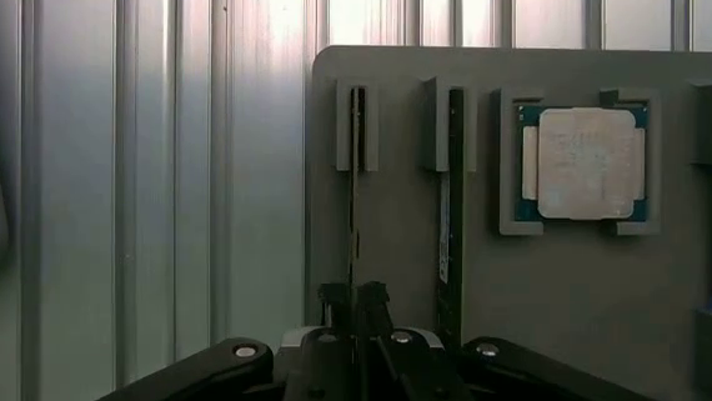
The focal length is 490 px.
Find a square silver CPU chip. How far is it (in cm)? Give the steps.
Location: (588, 155)
Endpoints: (590, 108), (590, 219)
Apparent size = 219 − 108 = 111 px
Actual size ≈ 4.3 cm
Distance from the camera = focal length × actual size / apparent size = 490 × 4.3 / 111 = 19.0 cm
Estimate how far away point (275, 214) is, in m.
0.207
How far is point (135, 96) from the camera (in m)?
0.209
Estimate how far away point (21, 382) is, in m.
0.204
